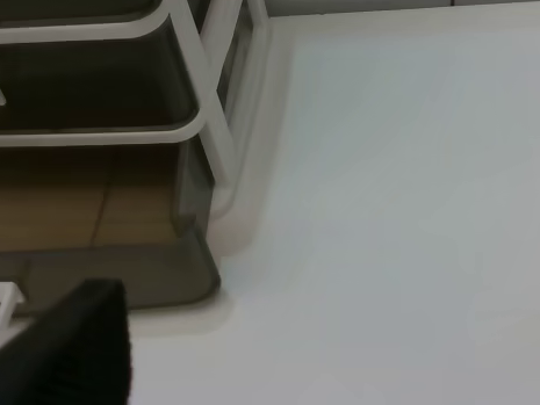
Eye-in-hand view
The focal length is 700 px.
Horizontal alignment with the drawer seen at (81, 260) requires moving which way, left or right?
Left.

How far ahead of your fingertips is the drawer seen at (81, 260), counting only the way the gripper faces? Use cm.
The drawer seen at (81, 260): 27.1 cm.

